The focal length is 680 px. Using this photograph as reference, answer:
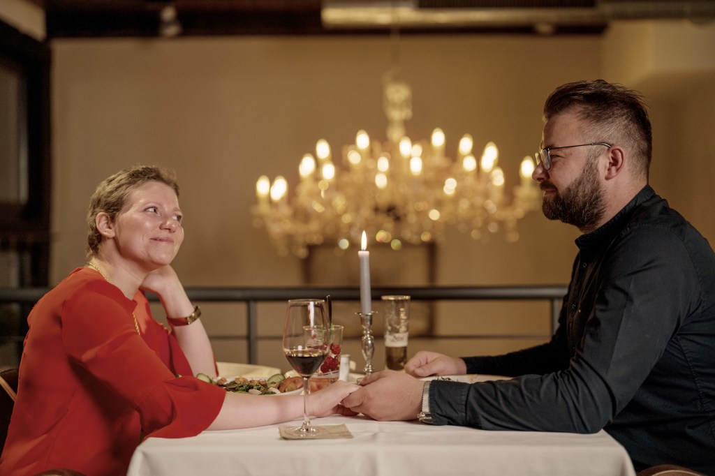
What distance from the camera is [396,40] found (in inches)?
253

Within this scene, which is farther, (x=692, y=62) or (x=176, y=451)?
(x=692, y=62)

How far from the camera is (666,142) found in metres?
5.59

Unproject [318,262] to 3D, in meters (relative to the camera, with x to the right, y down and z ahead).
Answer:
(-0.37, 0.23, 6.48)

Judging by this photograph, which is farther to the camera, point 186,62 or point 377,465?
point 186,62

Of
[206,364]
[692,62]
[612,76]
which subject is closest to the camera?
[206,364]

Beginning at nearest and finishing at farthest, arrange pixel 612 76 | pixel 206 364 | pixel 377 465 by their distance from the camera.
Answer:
pixel 377 465
pixel 206 364
pixel 612 76

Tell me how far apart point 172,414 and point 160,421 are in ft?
0.12

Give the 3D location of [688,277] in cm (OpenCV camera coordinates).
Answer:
(68, 8, 141)

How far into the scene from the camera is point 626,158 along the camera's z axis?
157 centimetres

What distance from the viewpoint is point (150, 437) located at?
1.26 meters

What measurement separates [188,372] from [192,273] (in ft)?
15.4

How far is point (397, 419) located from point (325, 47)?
5.56 meters

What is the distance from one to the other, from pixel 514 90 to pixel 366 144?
205 cm

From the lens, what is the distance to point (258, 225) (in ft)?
21.4

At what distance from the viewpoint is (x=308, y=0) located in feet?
17.7

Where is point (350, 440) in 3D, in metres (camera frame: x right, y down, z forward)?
(-0.01, 0.36, 1.23)

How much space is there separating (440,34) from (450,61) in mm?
267

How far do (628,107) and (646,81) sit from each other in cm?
401

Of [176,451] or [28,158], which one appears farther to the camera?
[28,158]

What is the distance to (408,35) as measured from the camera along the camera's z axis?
6.43 metres

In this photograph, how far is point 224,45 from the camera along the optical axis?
6.52 meters

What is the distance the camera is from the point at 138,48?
21.5 feet
